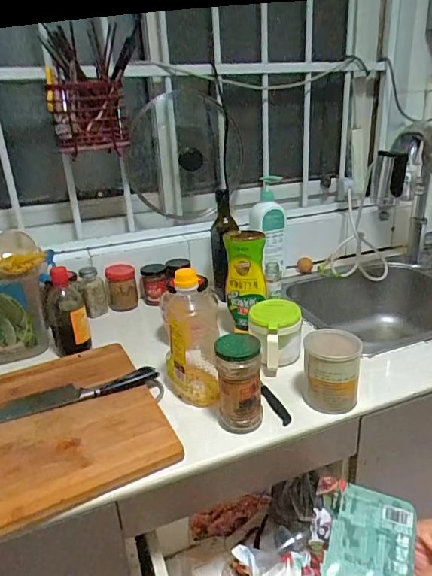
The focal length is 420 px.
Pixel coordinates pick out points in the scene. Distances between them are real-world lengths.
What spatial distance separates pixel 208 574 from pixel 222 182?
94.2 cm

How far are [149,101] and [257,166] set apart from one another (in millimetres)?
500

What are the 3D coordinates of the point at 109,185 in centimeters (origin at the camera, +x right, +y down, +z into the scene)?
(-27.4, -26.5, 108.3)

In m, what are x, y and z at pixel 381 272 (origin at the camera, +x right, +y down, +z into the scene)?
(0.478, -0.044, 1.211)

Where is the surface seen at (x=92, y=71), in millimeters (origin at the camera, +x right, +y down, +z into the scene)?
(-265, -464, 899)

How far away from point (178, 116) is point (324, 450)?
0.86m

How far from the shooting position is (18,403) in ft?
2.26

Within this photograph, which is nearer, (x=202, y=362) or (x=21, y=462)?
(x=21, y=462)

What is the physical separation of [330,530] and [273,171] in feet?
4.75

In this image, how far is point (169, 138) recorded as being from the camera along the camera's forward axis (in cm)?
112.0

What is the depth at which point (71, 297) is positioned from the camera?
0.85 m

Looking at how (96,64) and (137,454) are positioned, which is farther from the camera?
(96,64)

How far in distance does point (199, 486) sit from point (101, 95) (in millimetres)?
793

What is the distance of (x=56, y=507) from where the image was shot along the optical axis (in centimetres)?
50.5

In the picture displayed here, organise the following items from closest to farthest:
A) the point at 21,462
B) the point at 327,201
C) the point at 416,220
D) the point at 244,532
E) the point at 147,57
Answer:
1. the point at 21,462
2. the point at 244,532
3. the point at 147,57
4. the point at 416,220
5. the point at 327,201

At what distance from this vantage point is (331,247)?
1.31 metres

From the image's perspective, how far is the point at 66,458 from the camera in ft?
1.86

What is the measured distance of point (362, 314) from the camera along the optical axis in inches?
48.39

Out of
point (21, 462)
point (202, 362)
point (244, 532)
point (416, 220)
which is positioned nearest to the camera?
point (21, 462)

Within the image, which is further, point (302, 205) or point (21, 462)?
point (302, 205)

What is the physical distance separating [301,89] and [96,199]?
2.010 ft

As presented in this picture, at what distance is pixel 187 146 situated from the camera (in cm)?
111.8

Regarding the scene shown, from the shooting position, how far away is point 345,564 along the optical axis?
11.11 inches
